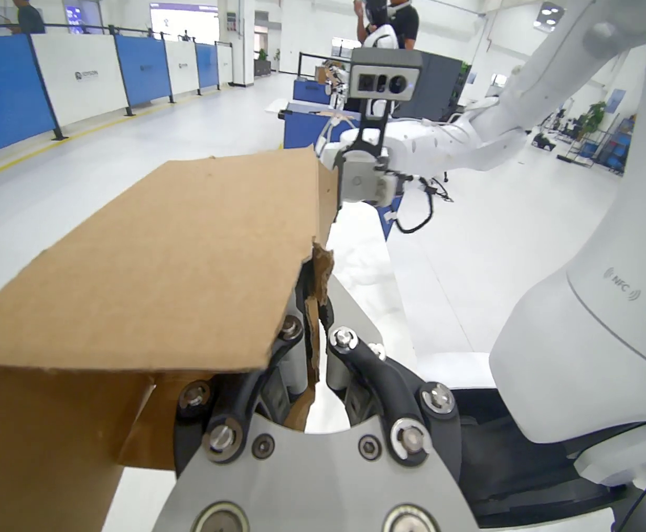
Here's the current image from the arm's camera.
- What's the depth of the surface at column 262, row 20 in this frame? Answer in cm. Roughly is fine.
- Looks like 576 centimetres.
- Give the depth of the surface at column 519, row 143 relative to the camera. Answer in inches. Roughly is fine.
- The camera is 15 inches from the surface at column 519, row 143.
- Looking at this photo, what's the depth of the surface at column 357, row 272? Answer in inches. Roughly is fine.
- Approximately 19 inches.
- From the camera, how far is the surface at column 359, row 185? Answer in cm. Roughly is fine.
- Its depth is about 26 centimetres.
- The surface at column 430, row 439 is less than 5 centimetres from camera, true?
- nope
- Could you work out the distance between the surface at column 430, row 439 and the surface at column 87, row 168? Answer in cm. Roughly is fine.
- That's roughly 296 centimetres.
